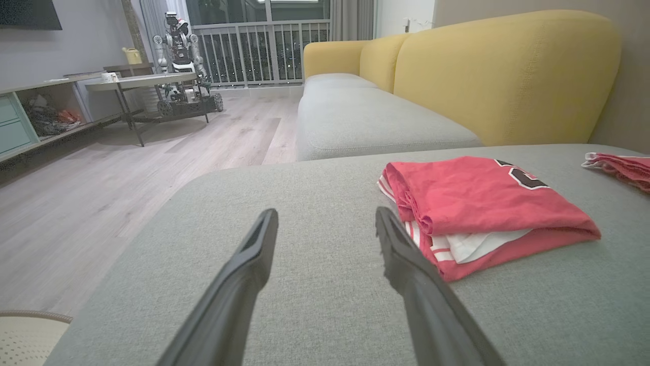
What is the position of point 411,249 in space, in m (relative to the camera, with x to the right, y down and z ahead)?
(0.028, 0.018, 0.080)

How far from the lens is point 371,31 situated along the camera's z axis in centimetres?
334.0

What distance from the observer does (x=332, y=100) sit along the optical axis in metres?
1.146

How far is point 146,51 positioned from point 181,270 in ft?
11.691

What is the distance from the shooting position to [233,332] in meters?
0.063

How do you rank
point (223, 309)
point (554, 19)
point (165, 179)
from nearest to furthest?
point (223, 309) < point (554, 19) < point (165, 179)

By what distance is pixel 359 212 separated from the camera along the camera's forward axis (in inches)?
13.11

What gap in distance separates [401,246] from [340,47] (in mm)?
2999

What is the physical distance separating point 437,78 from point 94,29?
3.153m

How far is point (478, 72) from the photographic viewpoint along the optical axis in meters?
0.797

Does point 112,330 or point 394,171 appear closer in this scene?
point 112,330

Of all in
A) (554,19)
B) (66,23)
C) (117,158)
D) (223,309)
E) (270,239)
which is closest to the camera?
(223,309)

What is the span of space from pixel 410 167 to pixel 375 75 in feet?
6.447

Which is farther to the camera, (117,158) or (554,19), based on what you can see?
(117,158)

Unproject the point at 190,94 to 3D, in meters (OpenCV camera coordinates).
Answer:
(-1.459, -1.082, 2.656)

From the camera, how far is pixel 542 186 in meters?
0.290

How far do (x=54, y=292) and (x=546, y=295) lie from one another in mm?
1134

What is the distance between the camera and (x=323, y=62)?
269.6cm

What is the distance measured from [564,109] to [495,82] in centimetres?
19.7

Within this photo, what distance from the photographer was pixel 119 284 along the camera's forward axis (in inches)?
10.52

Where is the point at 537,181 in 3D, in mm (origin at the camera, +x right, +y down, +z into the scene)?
(258, -15, 294)

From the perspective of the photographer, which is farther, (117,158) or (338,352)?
(117,158)

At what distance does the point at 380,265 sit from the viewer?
0.847 feet
